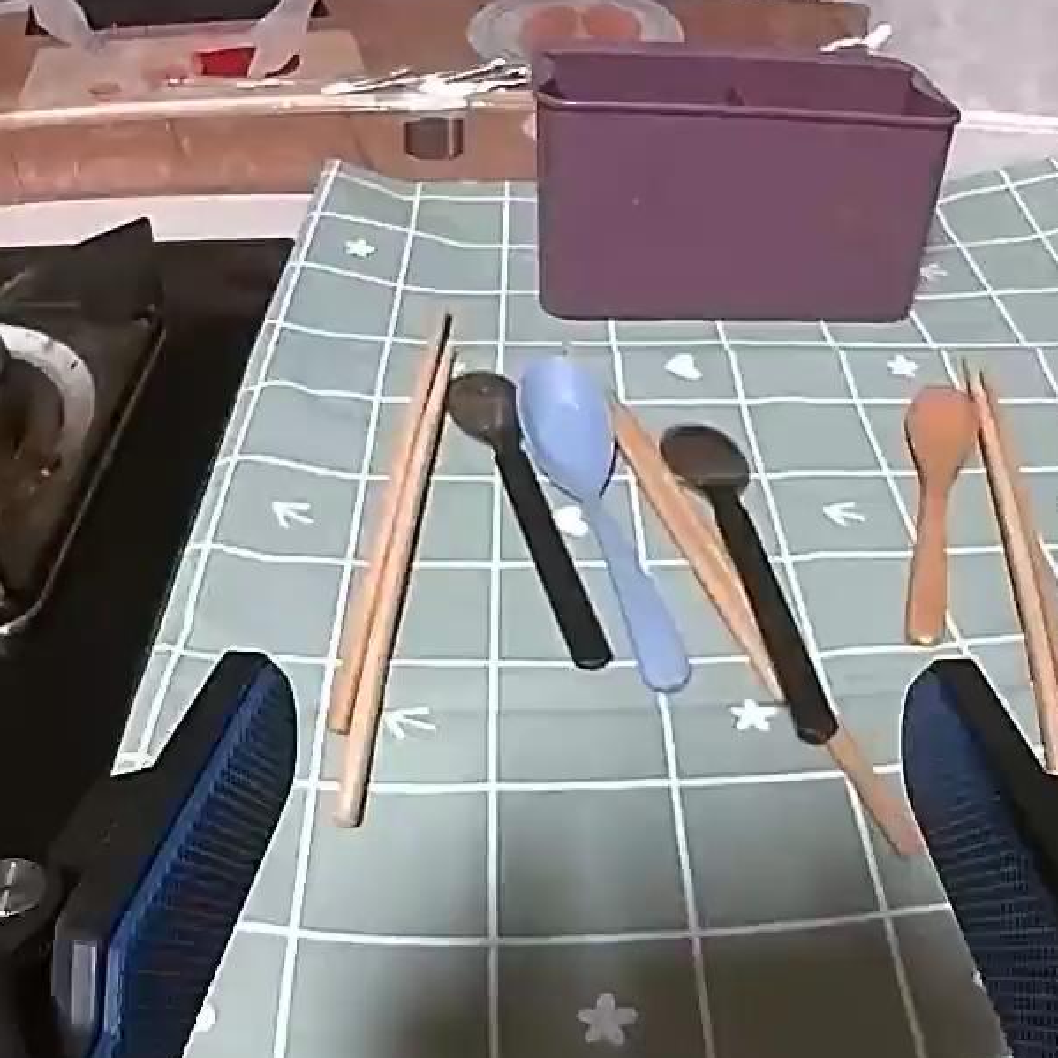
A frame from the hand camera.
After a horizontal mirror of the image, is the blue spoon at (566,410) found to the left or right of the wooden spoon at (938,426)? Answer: right
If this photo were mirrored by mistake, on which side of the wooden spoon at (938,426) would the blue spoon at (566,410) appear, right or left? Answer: right
